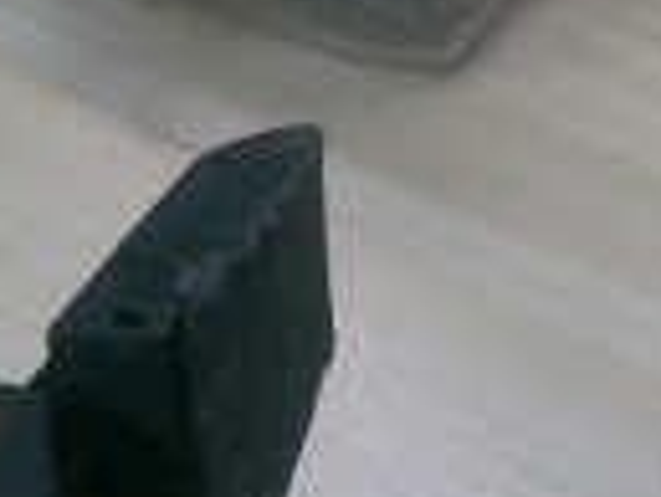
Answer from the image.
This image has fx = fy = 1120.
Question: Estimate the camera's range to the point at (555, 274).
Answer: 17.1cm from the camera.

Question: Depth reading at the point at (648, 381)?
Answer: The camera is 15.7cm from the point at (648, 381).

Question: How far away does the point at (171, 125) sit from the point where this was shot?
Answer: Around 20.6cm.

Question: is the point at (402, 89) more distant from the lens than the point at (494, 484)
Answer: yes

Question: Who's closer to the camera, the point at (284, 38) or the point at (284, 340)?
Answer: The point at (284, 340).

